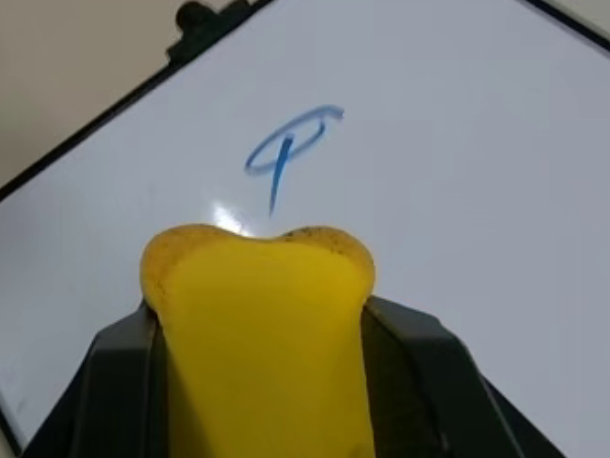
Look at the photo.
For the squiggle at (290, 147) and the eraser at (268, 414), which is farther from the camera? squiggle
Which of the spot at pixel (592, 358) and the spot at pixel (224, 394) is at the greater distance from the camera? spot at pixel (592, 358)
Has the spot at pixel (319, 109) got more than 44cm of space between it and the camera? no
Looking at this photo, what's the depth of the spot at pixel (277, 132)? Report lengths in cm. 22.1
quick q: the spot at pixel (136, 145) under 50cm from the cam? yes
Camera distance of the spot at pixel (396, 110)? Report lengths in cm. 21.9
